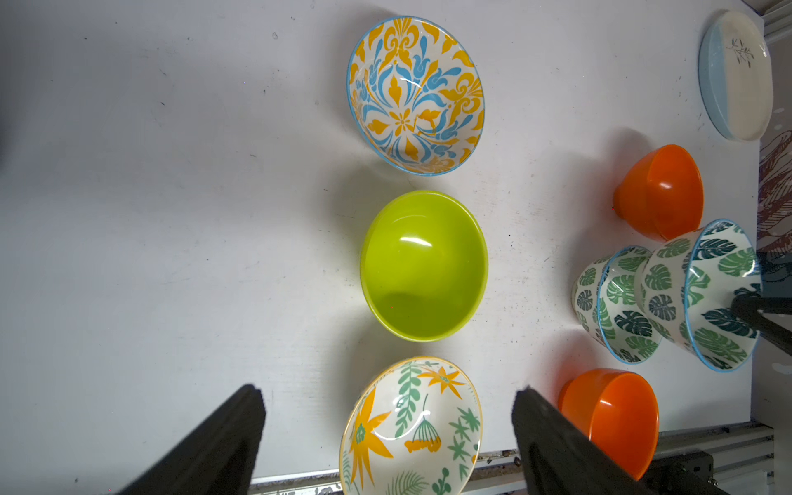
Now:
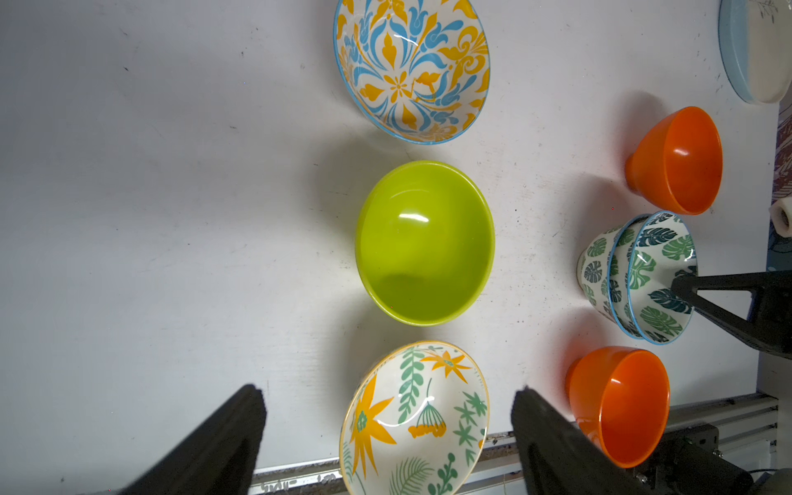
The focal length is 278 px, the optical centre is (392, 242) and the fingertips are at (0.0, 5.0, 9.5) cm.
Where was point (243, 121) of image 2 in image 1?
[262, 149]
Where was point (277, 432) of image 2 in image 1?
[278, 442]
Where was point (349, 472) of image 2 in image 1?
[347, 481]
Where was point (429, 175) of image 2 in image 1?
[428, 203]
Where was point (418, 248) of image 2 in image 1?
[417, 268]
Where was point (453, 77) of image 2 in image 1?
[451, 115]
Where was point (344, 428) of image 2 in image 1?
[344, 438]
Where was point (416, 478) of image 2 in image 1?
[411, 492]
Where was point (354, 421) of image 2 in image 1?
[353, 432]
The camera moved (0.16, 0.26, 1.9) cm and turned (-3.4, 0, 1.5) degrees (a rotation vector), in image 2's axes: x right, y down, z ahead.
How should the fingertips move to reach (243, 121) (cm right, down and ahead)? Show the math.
In image 1: (262, 149)
Lens distortion: small
Corrected for the turn = (262, 149) rotated by (3.4, 0, -1.5) degrees = (257, 134)
Parallax in x = 257 - 243 = 14 px
Pixels from centre = 257 - 392 = -135 px
Depth = (focal length · move right - pixels from centre · move ahead) / parallax = (278 · 0.16 - (-135) · 1.9) / 14 = (44.48 - (-256.5)) / 14 = 300.98 / 14 = 21.5 cm
Right of the camera ≈ -11.6 cm
Down from the camera ≈ -8.8 cm
From the fingertips = (right, down, depth) - fingertips = (-11.6, -8.8, 21.5) - (0.0, 5.0, 9.5) = (-11.6, -13.8, 12.0) cm
Between the fingers? no
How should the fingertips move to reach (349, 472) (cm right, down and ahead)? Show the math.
In image 1: (347, 481)
Lens distortion: small
Corrected for the turn = (347, 481) rotated by (3.4, 0, -1.5) degrees = (355, 455)
Parallax in y = 455 - 472 = -17 px
Pixels from centre = 455 - 242 = 213 px
Depth = (focal length · move down - pixels from centre · move ahead) / parallax = (278 · 0.26 - 213 · 1.9) / (-17) = (72.28 - 404.7) / (-17) = -332.42 / (-17) = 19.6 cm
Right of the camera ≈ -3.0 cm
Down from the camera ≈ 15.2 cm
From the fingertips = (right, down, depth) - fingertips = (-3.0, 15.2, 19.6) - (0.0, 5.0, 9.5) = (-3.0, 10.2, 10.1) cm
Between the fingers? no
